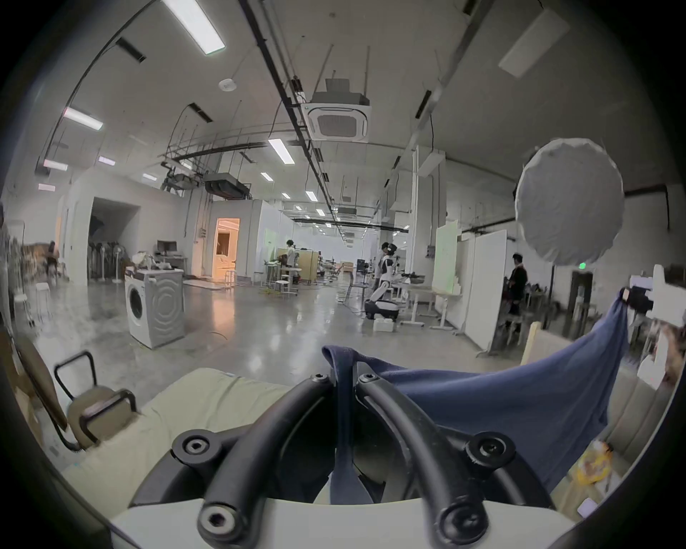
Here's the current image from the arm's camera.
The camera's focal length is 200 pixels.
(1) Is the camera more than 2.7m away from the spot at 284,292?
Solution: Yes.
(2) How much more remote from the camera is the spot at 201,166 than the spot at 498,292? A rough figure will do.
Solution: 3.2m more distance.
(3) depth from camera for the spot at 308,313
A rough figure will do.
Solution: Around 4.1m.
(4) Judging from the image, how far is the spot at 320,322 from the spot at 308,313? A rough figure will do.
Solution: Best guess: 0.5m.
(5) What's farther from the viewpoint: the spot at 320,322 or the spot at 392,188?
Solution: The spot at 392,188, it's more distant.
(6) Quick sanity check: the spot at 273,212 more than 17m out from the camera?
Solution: No.
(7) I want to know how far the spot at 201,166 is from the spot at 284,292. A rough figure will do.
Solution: 5.5m
